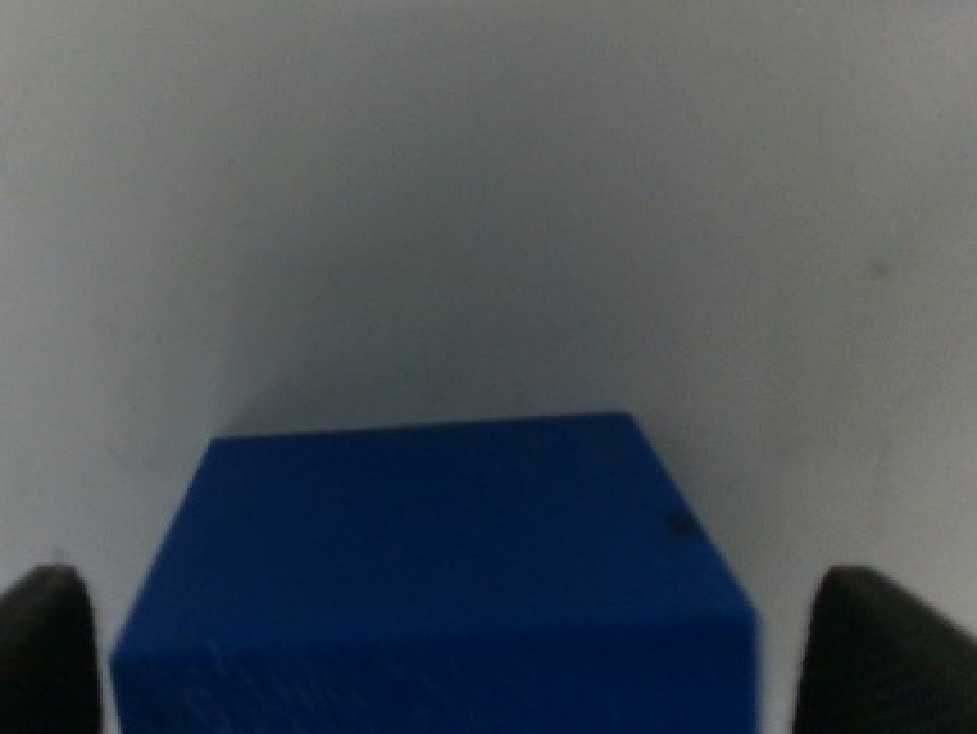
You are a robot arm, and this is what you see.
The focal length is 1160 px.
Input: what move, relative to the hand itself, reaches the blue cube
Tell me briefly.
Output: I'd say 0.0 inches to the left, 0.6 inches up and 0.4 inches back.
